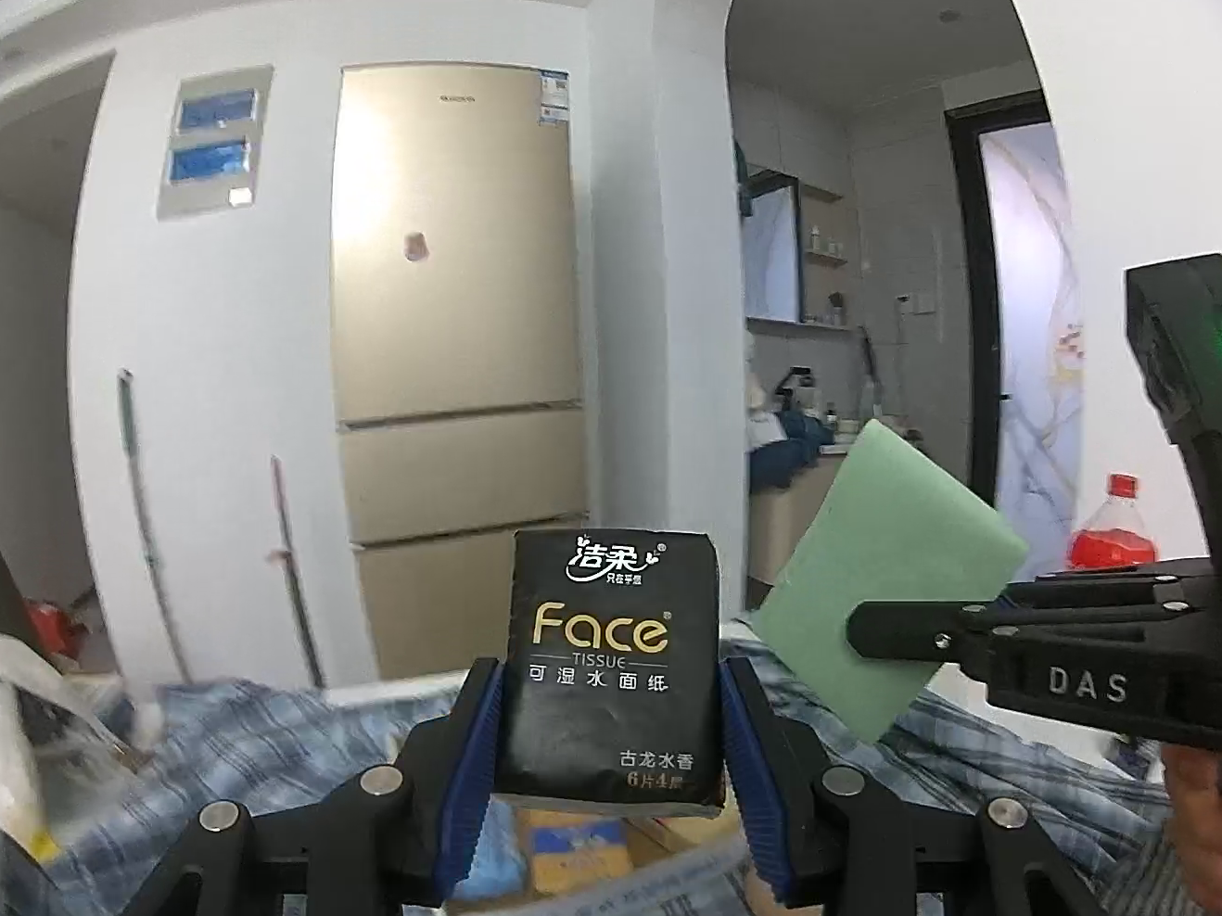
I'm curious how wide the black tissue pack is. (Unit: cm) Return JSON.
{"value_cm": 4.3}
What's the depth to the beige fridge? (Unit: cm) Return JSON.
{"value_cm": 102.4}
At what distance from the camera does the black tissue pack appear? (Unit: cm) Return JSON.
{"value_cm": 10.7}
